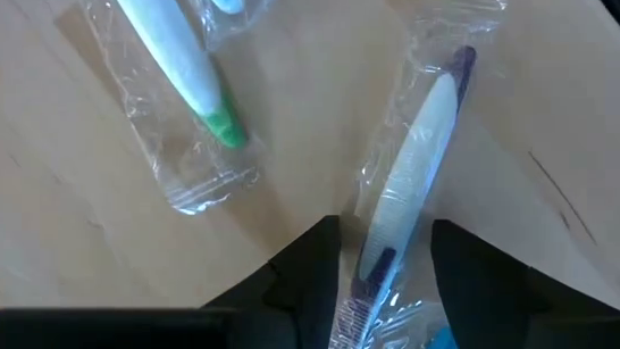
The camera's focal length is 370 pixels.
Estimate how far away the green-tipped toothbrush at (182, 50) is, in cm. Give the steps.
Actual size ≈ 1.2 cm
Edges: (158, 65), (198, 41)
Apparent size = √((198 - 158)² + (65 - 41)²) = 47 px
Depth = focal length × actual size / apparent size = 370 × 1.2 / 47 = 9.4 cm
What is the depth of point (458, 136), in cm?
10.3
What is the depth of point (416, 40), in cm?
10.2
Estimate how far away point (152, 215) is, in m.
0.103
